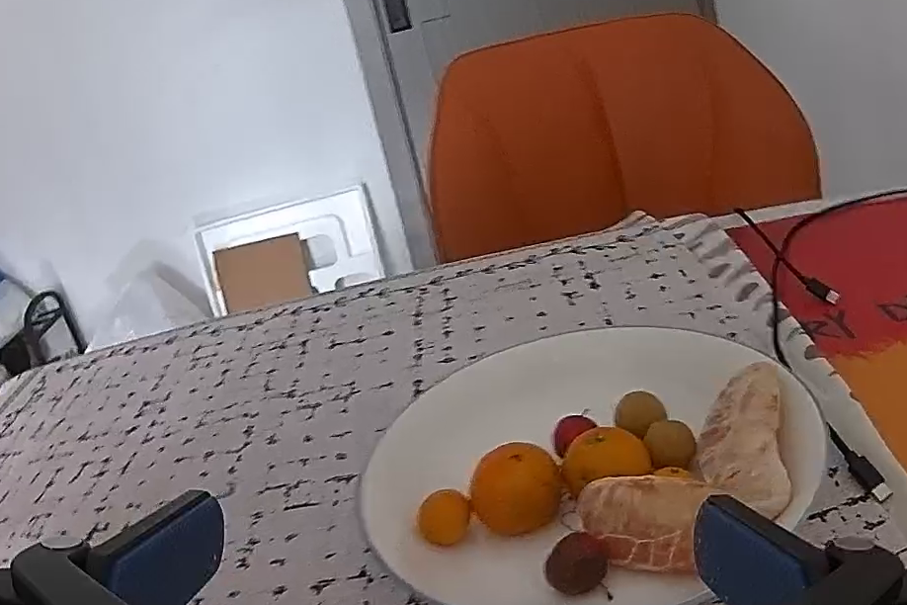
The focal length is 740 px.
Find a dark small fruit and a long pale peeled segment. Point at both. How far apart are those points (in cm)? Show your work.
Dark small fruit: at (574, 564), depth: about 27.5 cm
Long pale peeled segment: at (748, 451), depth: about 29.6 cm
Offset in the image plane: about 8.8 cm
Depth offset = 29.6 - 27.5 = 2.1 cm
Distance = sqrt(offset in the image plane^2 + depth offset^2) = sqrt(8.8^2 + 2.1^2) = 9.0 cm
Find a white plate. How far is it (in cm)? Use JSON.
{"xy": [434, 451], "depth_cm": 36.5}
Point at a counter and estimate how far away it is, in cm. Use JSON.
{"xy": [256, 420], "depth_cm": 46.8}
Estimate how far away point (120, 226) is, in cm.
187.6
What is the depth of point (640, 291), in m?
0.51
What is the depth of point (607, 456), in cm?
31.1
